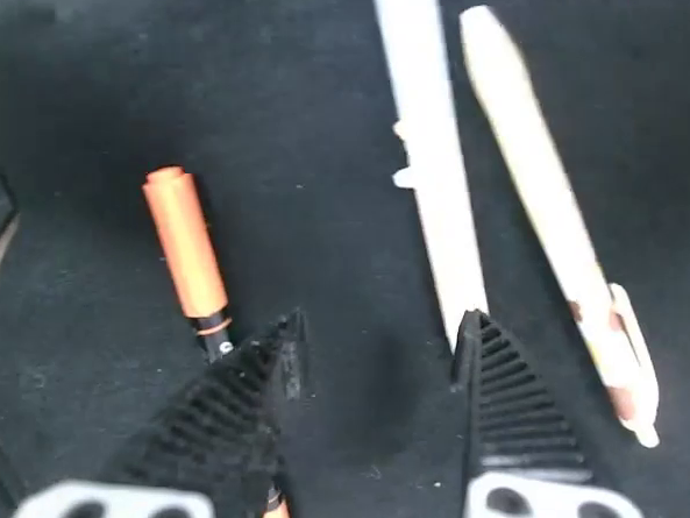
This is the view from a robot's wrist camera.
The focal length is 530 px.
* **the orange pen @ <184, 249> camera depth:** 14.5 cm
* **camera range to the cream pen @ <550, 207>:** 14.6 cm
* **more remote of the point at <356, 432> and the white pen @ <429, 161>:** the point at <356, 432>
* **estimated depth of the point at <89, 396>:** 17.1 cm
